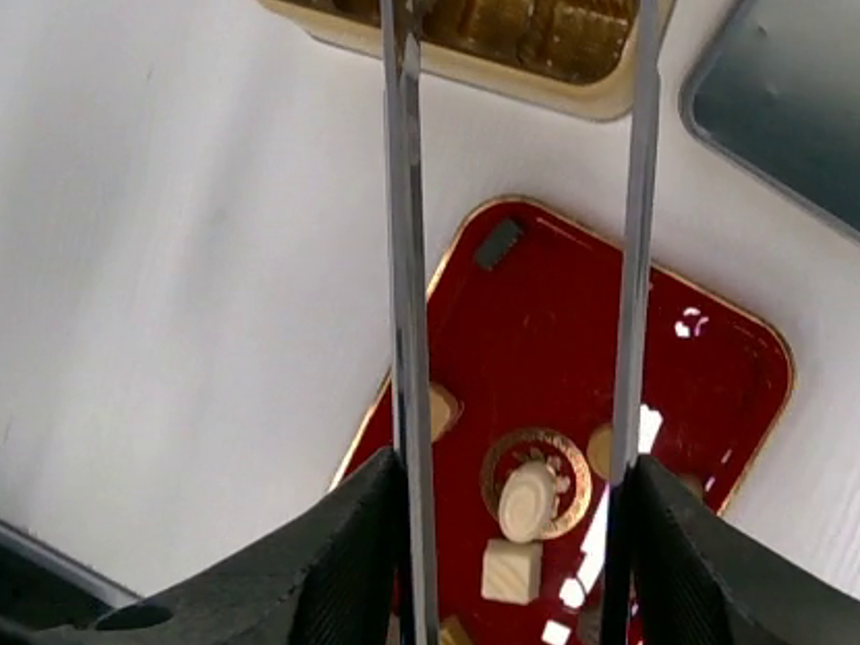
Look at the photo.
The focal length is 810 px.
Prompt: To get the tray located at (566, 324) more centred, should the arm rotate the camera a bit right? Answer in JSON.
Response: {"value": "yes"}

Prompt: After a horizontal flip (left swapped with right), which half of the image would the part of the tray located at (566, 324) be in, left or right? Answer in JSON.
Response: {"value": "left"}

